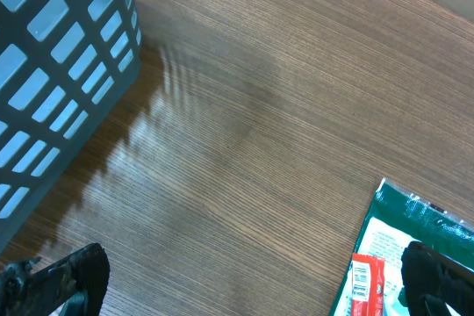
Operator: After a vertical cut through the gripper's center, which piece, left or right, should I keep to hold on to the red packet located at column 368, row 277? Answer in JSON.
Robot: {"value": "right"}
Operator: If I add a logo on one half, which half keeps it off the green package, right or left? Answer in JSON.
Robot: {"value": "left"}
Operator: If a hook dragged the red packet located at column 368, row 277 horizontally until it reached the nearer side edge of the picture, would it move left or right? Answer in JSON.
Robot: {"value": "right"}
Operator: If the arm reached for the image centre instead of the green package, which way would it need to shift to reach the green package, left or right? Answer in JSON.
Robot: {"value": "right"}
